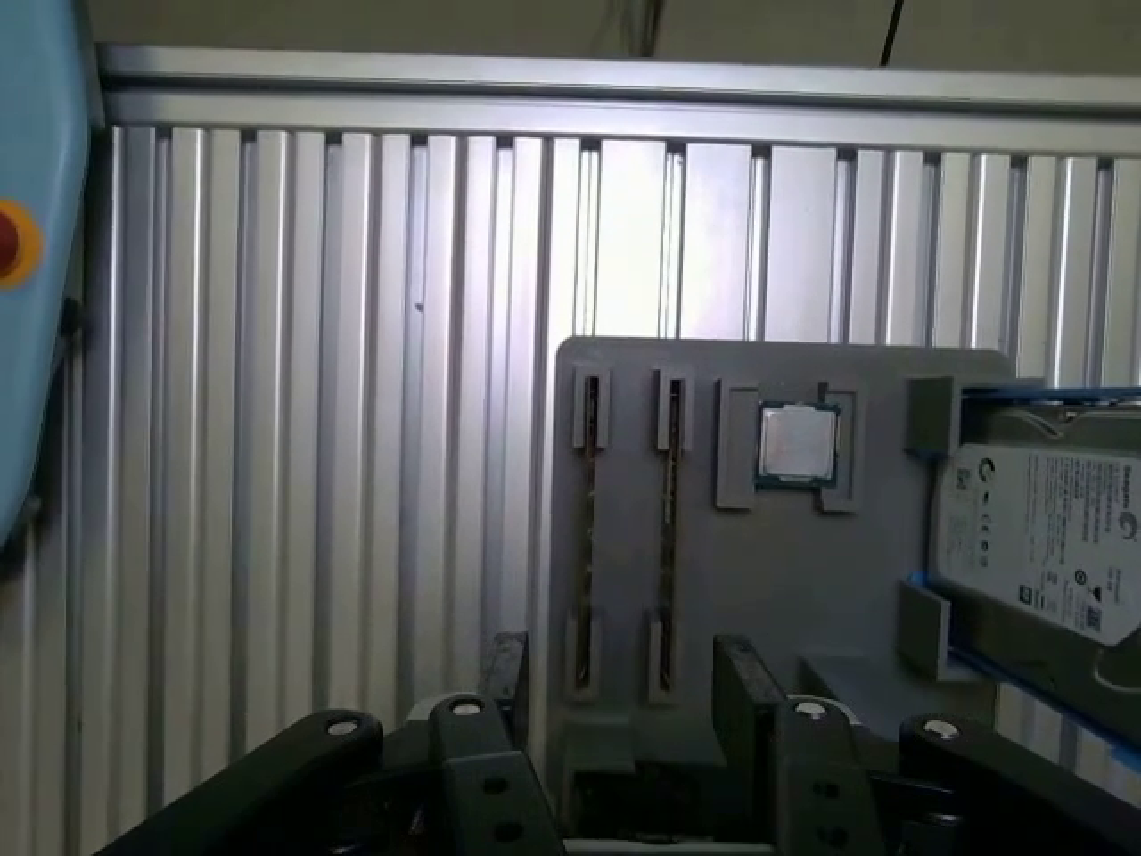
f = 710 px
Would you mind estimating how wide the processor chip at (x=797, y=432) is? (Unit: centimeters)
3.4 cm
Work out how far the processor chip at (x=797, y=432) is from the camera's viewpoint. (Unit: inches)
12.1 in
